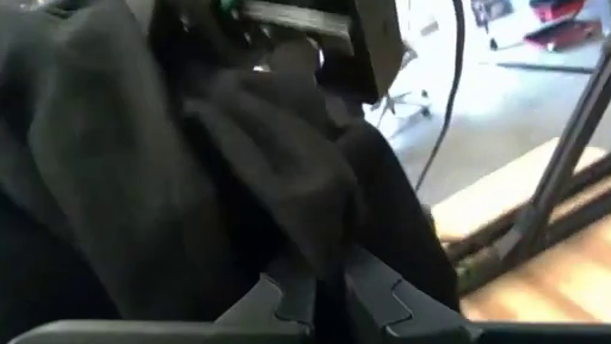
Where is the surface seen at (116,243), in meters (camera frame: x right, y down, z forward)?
(-0.044, 0.017, 0.088)

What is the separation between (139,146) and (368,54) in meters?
0.072

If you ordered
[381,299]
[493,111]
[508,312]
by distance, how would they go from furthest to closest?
[493,111] > [508,312] > [381,299]

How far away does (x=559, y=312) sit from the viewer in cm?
42.7

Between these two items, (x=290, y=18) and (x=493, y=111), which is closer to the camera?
(x=290, y=18)

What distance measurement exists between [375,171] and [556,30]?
3324 mm

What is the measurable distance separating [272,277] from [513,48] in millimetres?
3618

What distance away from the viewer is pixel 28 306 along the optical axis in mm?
95

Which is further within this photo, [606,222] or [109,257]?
[606,222]

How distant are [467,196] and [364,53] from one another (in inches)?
23.29

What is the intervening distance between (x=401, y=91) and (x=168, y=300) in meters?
3.500

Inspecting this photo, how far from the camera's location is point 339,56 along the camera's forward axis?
0.129 meters

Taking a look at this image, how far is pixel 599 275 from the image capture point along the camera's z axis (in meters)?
0.443

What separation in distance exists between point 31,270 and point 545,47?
3.412 metres

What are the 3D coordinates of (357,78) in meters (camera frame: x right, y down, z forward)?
(0.017, -0.032, 0.132)

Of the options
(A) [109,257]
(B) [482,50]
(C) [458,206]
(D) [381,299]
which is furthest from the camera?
(B) [482,50]

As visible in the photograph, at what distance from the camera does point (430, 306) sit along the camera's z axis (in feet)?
0.208

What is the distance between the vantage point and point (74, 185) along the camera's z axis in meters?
0.088

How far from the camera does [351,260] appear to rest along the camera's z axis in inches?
3.21

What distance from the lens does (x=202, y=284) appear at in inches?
3.58

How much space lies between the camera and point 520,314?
0.444 meters

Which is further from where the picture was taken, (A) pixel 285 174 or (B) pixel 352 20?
(B) pixel 352 20

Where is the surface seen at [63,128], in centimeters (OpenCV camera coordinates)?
(-5.8, -1.1, 8.9)
